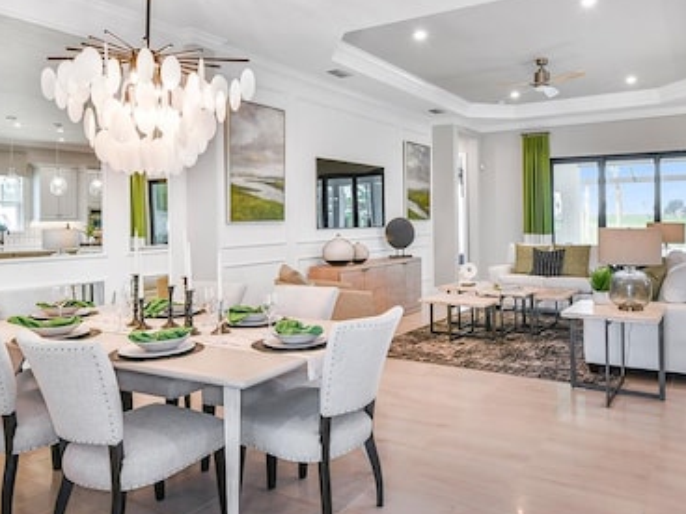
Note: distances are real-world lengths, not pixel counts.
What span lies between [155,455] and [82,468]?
0.24 meters

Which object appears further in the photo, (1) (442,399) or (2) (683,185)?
(2) (683,185)

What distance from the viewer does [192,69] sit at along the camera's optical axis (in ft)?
11.9

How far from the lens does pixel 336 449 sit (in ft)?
7.40

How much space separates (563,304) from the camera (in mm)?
6829

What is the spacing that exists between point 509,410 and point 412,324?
3.03 m

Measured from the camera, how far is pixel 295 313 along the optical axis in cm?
332

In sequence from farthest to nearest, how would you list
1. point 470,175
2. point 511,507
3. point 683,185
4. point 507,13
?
point 470,175
point 683,185
point 507,13
point 511,507

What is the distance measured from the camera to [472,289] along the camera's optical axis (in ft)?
19.7

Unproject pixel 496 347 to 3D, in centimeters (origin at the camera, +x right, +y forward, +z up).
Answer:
(146, 533, -85)

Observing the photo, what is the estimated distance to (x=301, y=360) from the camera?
2212 millimetres

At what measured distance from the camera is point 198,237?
17.3 feet

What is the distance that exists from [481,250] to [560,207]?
1492mm

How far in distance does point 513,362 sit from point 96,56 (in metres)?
3.72

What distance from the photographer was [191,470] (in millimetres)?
3029

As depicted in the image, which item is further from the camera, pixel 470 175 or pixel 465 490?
pixel 470 175

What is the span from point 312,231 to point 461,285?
1.75 m

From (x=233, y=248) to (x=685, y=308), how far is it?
3789 mm

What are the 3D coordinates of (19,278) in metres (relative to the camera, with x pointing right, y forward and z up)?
(-2.07, 4.01, -0.14)

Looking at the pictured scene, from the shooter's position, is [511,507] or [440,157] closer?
[511,507]

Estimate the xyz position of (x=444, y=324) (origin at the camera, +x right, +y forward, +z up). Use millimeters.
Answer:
(1163, 6452, -766)

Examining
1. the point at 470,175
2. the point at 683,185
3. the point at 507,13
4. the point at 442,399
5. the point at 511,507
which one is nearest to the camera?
the point at 511,507

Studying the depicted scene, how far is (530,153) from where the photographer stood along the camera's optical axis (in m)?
9.04
